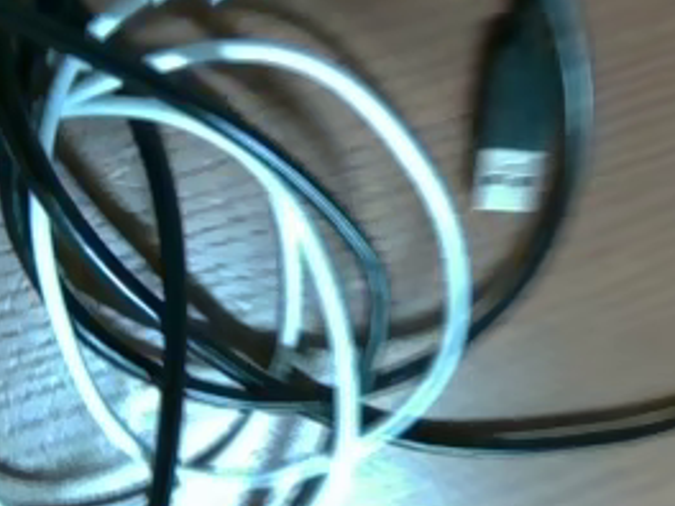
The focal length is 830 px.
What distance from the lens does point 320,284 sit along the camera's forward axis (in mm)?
169

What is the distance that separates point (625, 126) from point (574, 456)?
3.37 inches

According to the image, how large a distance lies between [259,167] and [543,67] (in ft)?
0.203

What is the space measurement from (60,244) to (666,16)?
0.132 metres

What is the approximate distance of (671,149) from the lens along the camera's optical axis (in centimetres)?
18.7

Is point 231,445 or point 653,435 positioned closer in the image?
point 231,445

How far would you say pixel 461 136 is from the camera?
6.76 inches

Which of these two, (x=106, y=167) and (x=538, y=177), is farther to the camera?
(x=538, y=177)

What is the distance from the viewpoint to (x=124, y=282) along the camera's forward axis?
0.521 ft

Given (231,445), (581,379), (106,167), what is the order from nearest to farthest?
(106,167) < (231,445) < (581,379)

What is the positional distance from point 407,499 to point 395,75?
10.0 cm

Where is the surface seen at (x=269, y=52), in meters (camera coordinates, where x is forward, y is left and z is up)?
(0.153, 0.011, 0.036)

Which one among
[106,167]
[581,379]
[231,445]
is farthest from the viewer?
[581,379]

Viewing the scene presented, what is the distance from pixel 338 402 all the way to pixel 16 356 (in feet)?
0.205

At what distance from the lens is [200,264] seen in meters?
0.165

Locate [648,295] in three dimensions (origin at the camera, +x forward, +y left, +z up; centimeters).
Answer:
(19.9, -7.7, -1.0)

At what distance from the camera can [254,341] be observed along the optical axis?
173 mm

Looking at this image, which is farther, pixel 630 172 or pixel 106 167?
pixel 630 172

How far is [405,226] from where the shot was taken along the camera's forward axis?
0.573 feet

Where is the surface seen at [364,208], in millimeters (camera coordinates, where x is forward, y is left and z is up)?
(171, -6, 9)

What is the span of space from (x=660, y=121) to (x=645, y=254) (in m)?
0.032

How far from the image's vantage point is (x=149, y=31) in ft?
0.492

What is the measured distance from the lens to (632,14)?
0.570ft
